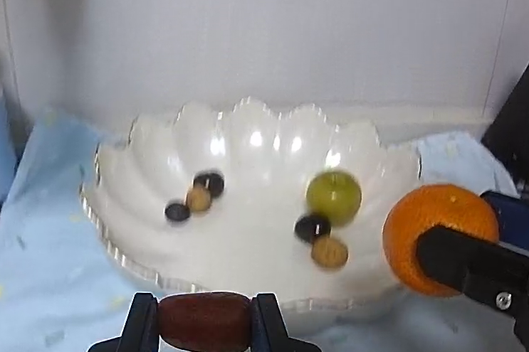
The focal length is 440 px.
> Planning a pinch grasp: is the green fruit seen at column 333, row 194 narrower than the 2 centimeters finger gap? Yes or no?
no
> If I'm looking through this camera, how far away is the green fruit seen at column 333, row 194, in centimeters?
Around 34.8 centimeters.
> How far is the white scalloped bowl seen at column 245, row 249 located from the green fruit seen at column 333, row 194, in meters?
Somewhere around 0.085 meters.
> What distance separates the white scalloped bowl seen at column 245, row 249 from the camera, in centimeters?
35.0 centimeters.
